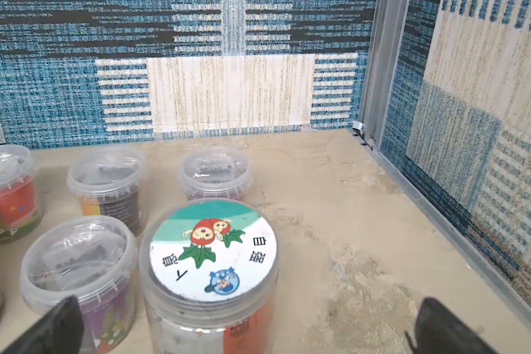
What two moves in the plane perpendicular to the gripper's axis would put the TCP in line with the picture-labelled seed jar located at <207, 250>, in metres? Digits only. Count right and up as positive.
-0.03, -0.07
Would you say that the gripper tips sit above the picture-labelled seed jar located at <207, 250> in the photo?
no
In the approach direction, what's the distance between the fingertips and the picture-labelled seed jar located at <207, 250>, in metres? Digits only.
0.09
